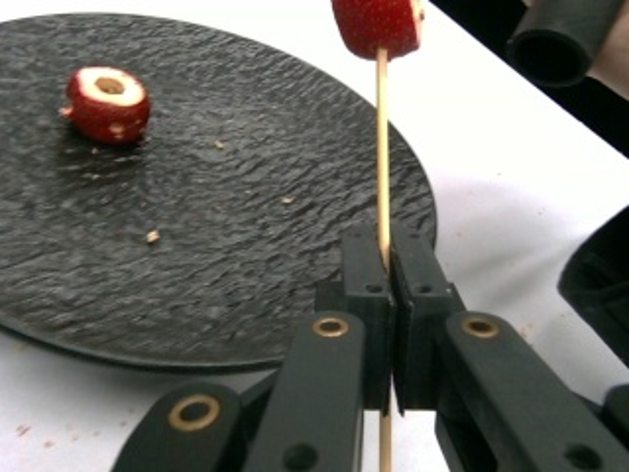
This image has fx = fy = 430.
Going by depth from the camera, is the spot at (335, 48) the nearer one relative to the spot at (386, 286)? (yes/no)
no

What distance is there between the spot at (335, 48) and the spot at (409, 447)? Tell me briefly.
Close to 30.7 centimeters.

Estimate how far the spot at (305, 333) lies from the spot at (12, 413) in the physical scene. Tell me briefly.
Roughly 9.4 centimeters in a straight line.

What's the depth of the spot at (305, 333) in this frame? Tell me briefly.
Looks like 7.0 centimeters.

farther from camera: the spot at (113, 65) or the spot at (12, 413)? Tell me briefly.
The spot at (113, 65) lies farther out.

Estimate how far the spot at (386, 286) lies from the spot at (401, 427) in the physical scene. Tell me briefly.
My estimate is 8.3 centimeters.

